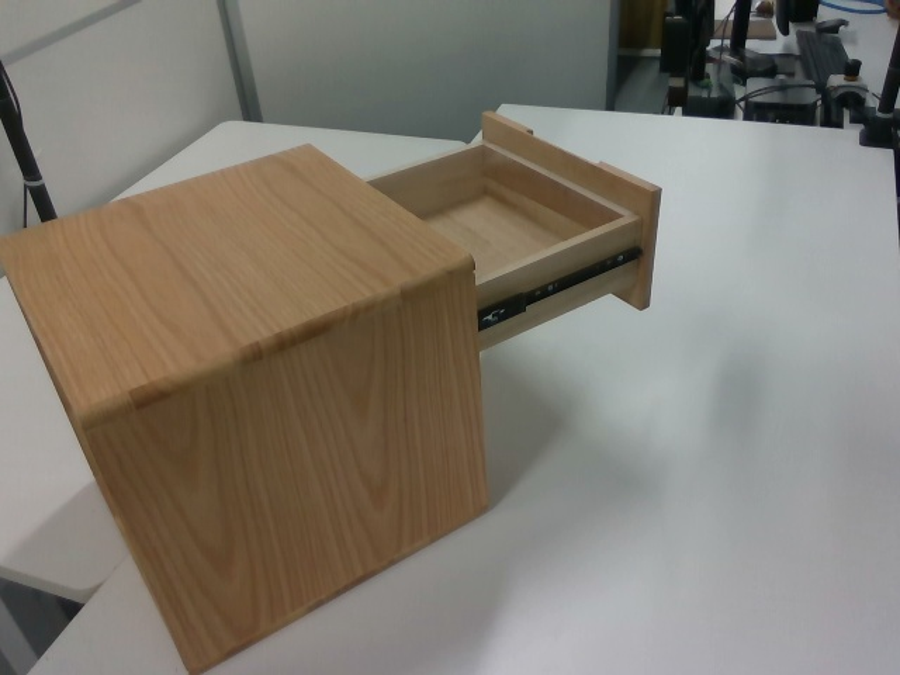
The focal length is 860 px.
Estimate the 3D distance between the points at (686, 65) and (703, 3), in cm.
8.4
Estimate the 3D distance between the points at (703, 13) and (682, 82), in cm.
8.6
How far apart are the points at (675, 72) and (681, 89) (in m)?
0.030
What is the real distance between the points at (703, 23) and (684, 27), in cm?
5.1
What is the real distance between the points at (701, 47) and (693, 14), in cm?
9.7
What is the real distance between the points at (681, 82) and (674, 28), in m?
0.064
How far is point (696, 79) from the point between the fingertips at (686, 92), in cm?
4.3
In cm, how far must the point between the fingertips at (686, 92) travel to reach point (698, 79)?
4.3
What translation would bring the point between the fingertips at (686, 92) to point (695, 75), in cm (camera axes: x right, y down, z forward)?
1.8, -2.9, 2.8
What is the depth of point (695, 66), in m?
1.048
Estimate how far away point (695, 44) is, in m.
0.955
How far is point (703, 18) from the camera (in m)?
0.955
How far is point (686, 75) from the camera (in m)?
0.960
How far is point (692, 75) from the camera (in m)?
1.056
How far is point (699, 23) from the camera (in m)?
0.956
